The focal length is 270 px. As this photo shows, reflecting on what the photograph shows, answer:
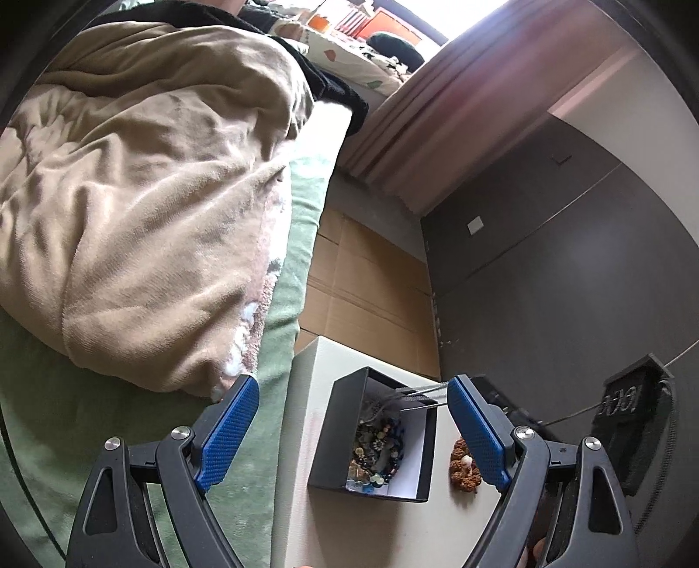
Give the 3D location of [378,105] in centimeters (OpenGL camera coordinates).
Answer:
(14.6, 105.7, -114.4)

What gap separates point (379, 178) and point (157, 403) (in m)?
1.55

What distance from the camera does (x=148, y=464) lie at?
0.173 ft

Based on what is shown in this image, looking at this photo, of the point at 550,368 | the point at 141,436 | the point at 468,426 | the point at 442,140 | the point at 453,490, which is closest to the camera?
the point at 468,426

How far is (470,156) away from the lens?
1234 mm

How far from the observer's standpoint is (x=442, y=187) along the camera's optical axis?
1.42 m

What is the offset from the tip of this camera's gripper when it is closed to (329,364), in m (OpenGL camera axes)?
(-0.024, -0.032, -0.158)

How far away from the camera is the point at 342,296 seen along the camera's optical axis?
0.99 m

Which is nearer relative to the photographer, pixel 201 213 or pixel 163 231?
pixel 163 231

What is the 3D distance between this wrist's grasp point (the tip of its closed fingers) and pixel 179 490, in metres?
0.10

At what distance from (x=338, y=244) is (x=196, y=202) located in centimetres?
93.1

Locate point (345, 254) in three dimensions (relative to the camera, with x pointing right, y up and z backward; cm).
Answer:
(-2.4, 20.8, -111.5)

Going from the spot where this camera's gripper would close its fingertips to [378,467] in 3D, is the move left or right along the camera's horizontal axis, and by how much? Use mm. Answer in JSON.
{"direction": "right", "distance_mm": 29}

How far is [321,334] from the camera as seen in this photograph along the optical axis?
85.7 cm

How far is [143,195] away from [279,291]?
18.6 centimetres

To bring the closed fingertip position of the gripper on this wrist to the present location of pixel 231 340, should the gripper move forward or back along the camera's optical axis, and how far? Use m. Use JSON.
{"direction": "forward", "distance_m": 0.070}

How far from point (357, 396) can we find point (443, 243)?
1379 millimetres

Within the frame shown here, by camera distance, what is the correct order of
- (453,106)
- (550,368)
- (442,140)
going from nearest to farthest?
(550,368), (453,106), (442,140)

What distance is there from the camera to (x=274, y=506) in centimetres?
18.9

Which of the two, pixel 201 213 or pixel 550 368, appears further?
pixel 550 368

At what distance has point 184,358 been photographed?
0.17 meters

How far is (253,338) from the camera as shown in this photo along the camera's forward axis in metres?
0.24

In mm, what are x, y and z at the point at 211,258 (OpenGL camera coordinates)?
(-125, 40, -216)

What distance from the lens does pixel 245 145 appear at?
28.1cm

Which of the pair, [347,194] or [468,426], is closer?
[468,426]

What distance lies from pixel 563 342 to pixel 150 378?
0.99 metres

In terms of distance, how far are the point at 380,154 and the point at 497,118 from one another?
705mm
